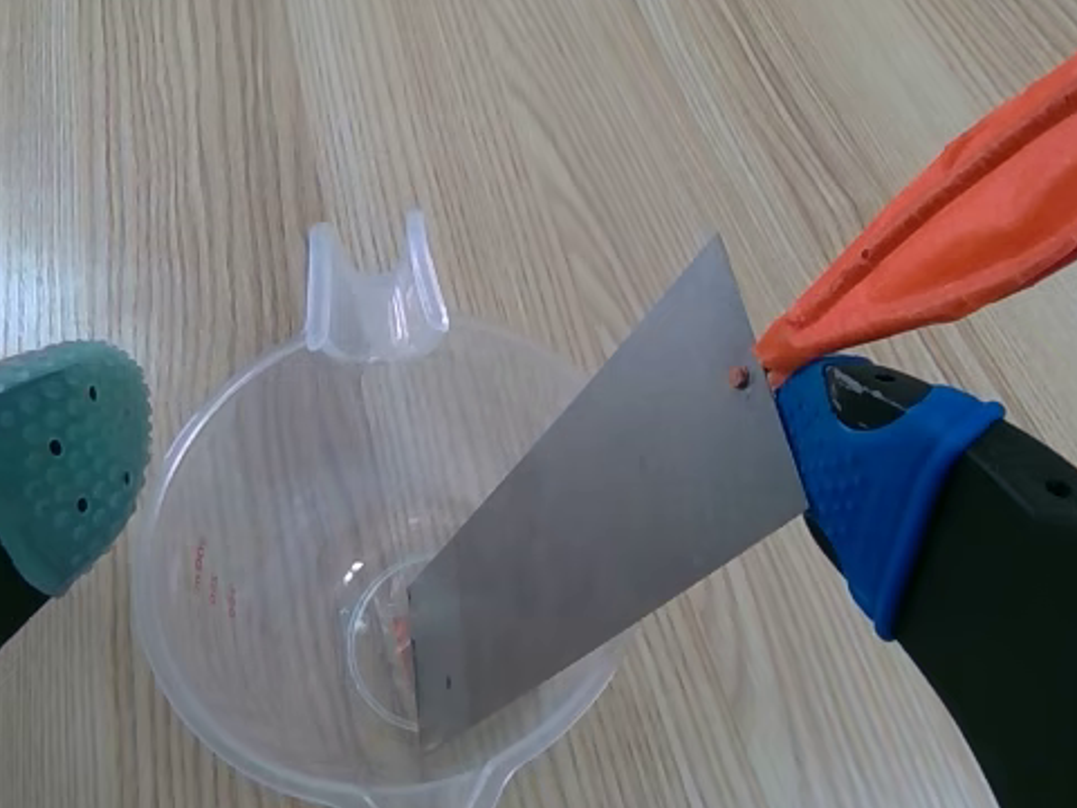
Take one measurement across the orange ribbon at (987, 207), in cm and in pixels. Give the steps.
True size ≈ 1.7 cm
Opposite edges: (945, 150), (1039, 279)
Size in pixels = √((1039 − 945)² + (279 − 150)²) = 160 px
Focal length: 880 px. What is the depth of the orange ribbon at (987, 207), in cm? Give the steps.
Depth = focal length × true size / size in pixels = 880 × 1.7 / 160 = 9.3 cm
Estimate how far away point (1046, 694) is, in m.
0.078
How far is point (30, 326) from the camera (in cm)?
28.1
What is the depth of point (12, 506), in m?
0.092
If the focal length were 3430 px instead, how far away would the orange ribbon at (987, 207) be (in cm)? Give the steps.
Depth = focal length × true size / size in pixels = 3430 × 1.7 / 160 = 36.4 cm
